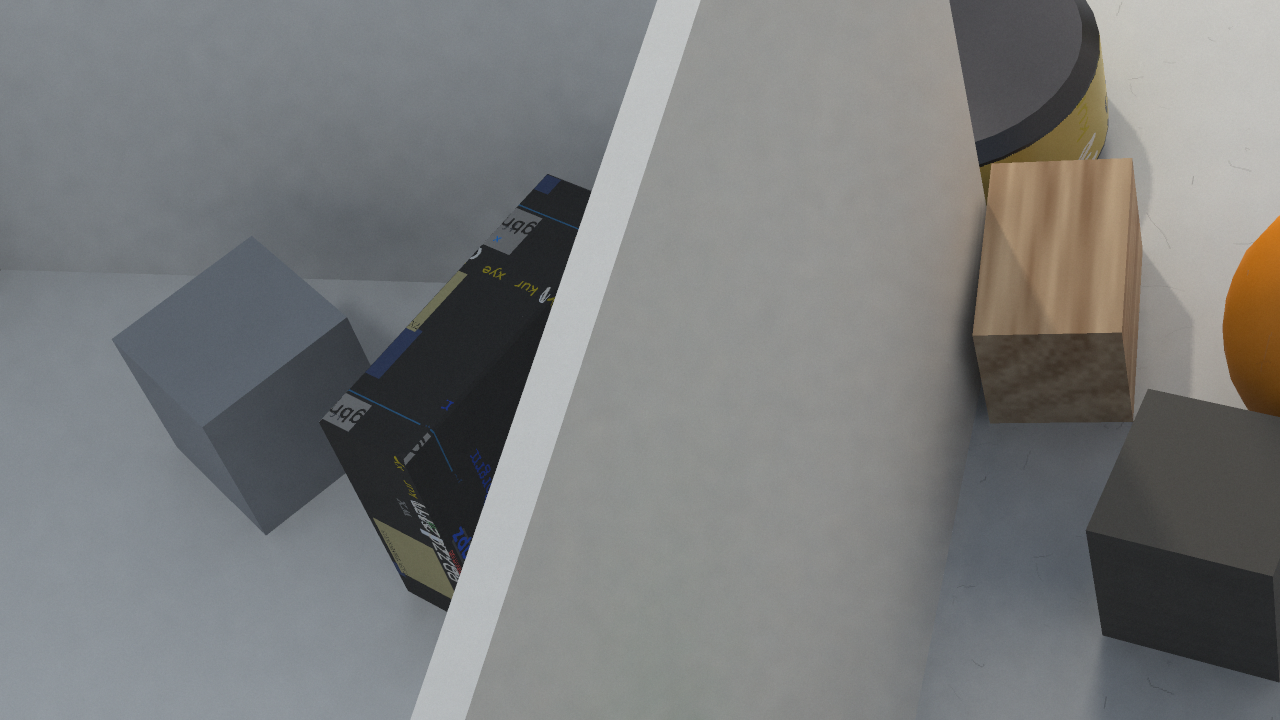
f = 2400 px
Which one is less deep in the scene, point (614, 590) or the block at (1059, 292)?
point (614, 590)

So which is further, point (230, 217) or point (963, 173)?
point (230, 217)

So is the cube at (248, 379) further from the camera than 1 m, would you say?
no

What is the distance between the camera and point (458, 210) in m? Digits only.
0.63

